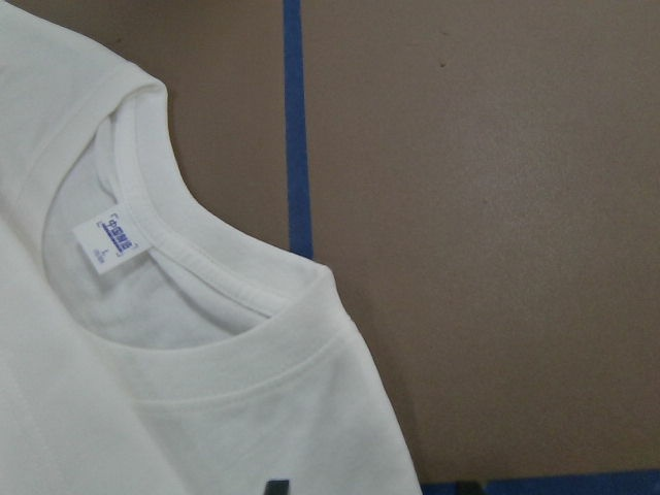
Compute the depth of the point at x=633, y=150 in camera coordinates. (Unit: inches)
7.7 inches
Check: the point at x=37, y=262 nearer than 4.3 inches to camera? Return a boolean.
false
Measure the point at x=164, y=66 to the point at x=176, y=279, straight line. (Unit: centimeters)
13.2 centimeters
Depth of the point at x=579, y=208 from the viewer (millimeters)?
188 millimeters
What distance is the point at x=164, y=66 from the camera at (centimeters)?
26.4 centimeters
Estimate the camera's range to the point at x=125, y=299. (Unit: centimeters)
20.2 centimeters
